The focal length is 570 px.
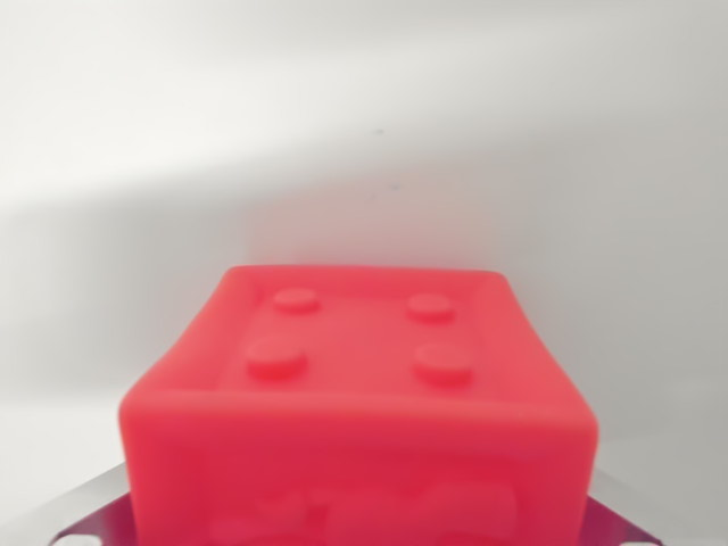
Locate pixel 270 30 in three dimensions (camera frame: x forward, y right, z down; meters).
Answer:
(0.107, -0.019, -0.045)

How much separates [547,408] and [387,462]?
20 mm

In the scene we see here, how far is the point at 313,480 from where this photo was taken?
0.070m

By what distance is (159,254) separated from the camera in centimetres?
11.9

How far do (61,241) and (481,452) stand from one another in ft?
0.313

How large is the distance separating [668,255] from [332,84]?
76mm

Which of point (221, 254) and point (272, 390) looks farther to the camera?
point (221, 254)

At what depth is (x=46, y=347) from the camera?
125 millimetres

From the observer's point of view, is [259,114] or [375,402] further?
[259,114]

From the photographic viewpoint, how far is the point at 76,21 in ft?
0.350

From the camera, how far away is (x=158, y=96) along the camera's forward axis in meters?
0.110

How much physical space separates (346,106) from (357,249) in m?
0.028

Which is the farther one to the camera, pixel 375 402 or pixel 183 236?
pixel 183 236

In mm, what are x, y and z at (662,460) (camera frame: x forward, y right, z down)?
(132, 66, 42)

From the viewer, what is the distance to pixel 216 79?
11.0 centimetres

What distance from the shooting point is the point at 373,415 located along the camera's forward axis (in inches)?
2.65

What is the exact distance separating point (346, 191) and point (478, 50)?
3.6cm

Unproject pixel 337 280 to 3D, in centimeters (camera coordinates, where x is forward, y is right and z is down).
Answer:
(10.2, -0.6, 0.1)

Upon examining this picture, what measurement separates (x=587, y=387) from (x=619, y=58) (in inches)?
2.67

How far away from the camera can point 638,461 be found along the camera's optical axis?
132 millimetres

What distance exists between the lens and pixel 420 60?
0.109 m
